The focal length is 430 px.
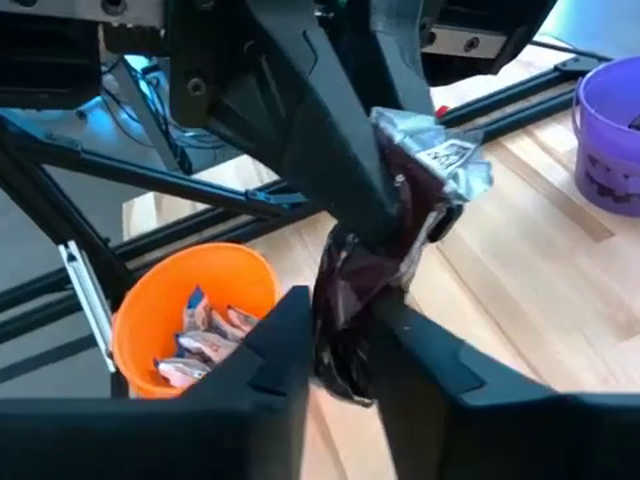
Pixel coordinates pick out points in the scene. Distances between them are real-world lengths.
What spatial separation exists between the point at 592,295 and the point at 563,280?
0.093 feet

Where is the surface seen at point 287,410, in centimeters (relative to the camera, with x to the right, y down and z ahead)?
(-0.5, 2.4, 6.2)

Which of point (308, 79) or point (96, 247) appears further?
point (96, 247)

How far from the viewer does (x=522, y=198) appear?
20.62 inches

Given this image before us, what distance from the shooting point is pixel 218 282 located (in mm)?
440

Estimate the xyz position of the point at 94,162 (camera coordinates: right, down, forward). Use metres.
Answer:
(-0.230, -0.079, 0.432)

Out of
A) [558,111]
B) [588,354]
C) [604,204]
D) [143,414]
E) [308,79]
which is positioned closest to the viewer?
[143,414]

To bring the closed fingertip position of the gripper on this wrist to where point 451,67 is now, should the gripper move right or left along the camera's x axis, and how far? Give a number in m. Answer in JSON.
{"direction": "right", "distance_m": 0.047}

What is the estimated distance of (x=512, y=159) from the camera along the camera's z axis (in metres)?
0.57

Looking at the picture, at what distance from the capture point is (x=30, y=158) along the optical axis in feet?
1.33

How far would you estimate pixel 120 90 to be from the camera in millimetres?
1462

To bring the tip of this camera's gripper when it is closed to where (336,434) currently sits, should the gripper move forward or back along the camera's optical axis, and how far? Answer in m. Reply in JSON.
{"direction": "forward", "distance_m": 0.278}

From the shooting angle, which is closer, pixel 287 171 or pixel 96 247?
pixel 287 171

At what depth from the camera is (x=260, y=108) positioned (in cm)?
11.6

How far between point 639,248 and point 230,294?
0.42m

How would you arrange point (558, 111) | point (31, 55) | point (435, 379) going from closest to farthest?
point (435, 379), point (31, 55), point (558, 111)

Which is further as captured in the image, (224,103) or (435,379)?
(224,103)

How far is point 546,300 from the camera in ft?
1.41

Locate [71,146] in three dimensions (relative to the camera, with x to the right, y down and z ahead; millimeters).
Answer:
(-246, -93, 419)

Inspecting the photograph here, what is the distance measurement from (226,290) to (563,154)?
448mm

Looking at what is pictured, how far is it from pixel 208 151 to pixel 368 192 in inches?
73.31

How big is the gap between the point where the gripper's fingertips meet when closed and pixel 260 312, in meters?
0.35

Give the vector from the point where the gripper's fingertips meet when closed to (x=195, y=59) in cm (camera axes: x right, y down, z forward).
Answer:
(-4.0, -6.6, 0.5)

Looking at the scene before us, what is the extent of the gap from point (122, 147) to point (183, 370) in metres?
2.28

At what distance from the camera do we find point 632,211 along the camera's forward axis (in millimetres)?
467

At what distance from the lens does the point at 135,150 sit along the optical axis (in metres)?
2.29

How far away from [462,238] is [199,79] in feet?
1.42
